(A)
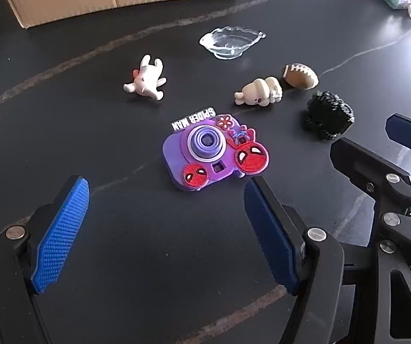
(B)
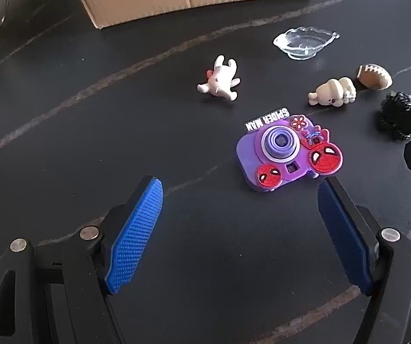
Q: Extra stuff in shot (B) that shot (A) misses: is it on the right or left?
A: Left.
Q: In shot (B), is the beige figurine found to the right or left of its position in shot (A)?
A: Right.
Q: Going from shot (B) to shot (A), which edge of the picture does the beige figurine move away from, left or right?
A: Right.
